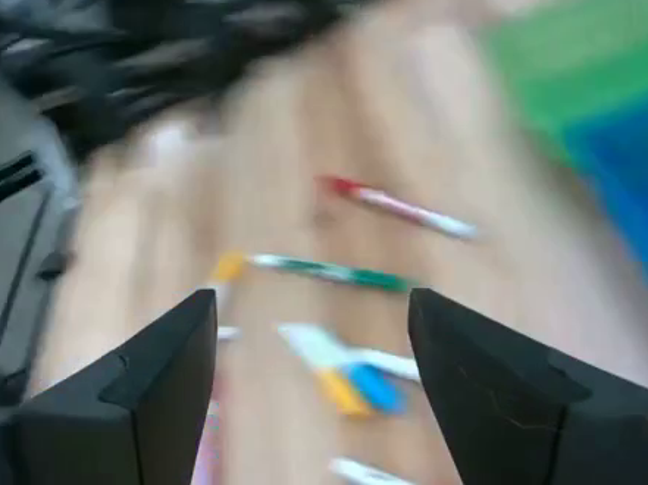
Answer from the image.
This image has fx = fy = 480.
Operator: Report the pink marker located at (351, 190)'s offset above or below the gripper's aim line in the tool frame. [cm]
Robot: down by 5.9
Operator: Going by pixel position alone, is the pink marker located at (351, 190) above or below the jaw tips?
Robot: above
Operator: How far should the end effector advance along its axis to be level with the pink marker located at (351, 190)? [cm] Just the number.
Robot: 28.9
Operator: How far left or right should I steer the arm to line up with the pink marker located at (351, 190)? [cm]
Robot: right by 5.9
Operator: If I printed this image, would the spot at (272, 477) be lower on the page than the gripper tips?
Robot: yes
